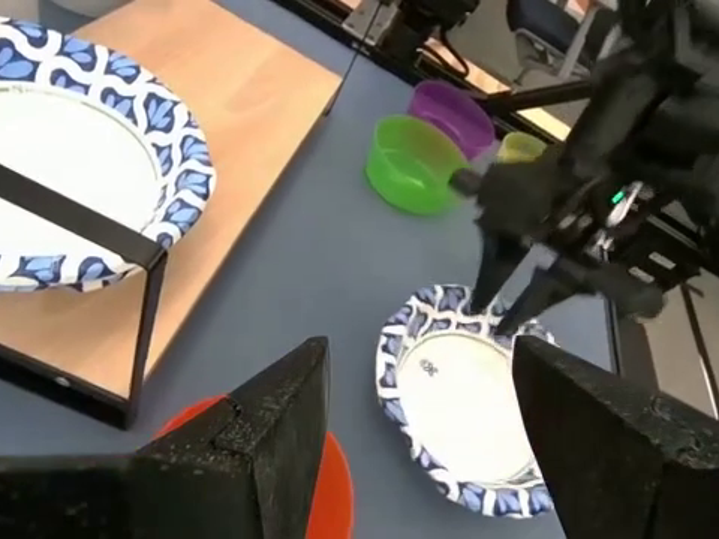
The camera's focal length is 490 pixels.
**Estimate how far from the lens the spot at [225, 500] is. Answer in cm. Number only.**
5.3

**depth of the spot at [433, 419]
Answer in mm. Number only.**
388

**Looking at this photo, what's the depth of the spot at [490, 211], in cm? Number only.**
33.0

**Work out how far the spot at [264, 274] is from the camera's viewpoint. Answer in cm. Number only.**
40.5

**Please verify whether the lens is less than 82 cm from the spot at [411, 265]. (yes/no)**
Yes.

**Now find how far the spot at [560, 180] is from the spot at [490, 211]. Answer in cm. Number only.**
5.0

